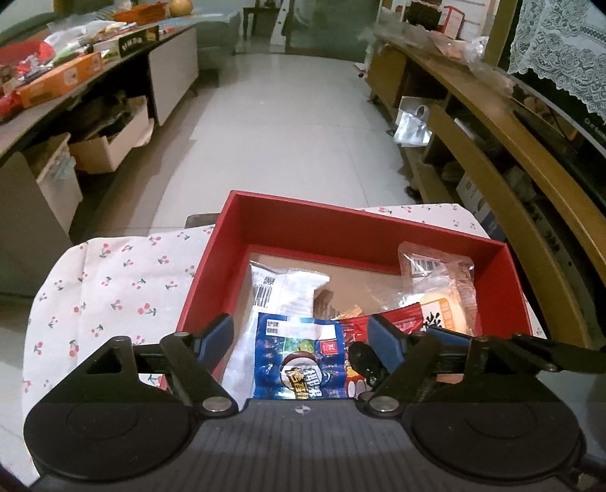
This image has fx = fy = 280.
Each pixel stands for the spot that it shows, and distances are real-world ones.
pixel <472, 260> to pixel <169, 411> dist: 30.2 cm
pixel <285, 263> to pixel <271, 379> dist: 12.3 cm
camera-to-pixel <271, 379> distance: 19.1 cm
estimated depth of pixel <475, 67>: 62.0 cm
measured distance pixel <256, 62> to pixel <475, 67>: 159.0 cm
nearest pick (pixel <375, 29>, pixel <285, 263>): Pixel <285, 263>
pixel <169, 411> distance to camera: 5.4 cm
